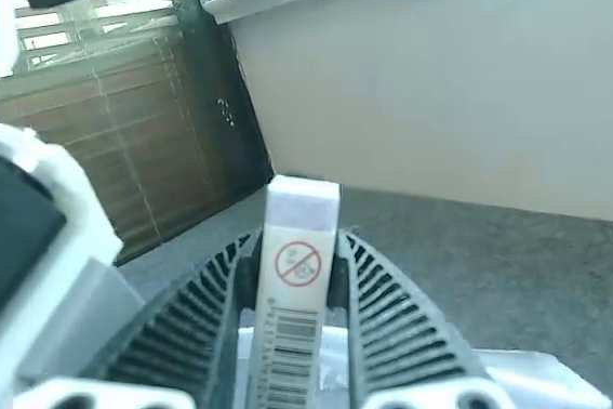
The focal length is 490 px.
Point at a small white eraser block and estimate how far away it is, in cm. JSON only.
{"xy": [295, 291], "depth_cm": 11.0}
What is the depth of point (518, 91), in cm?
41.5
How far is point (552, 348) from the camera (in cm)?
29.7
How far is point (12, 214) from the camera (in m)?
0.085
